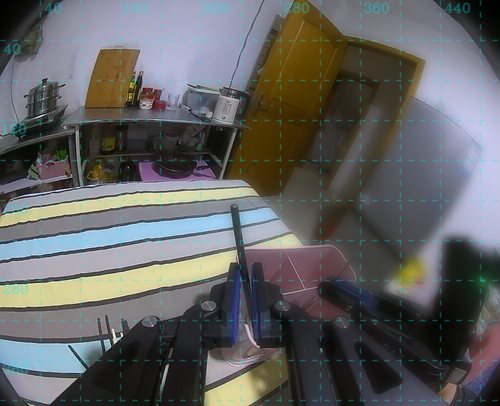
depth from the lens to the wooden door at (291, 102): Approximately 1369 mm
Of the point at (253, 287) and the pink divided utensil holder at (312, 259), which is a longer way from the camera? The pink divided utensil holder at (312, 259)
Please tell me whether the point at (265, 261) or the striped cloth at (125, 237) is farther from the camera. The striped cloth at (125, 237)
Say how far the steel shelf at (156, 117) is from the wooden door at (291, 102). Approximately 1068 mm
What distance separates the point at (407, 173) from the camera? Approximately 696 mm
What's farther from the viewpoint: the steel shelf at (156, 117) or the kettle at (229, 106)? The kettle
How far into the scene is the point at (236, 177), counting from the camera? Approximately 1634 mm
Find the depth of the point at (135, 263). Approximately 269 mm
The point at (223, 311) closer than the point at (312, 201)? Yep
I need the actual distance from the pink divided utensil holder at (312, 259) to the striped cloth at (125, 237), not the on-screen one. Approximately 314 mm
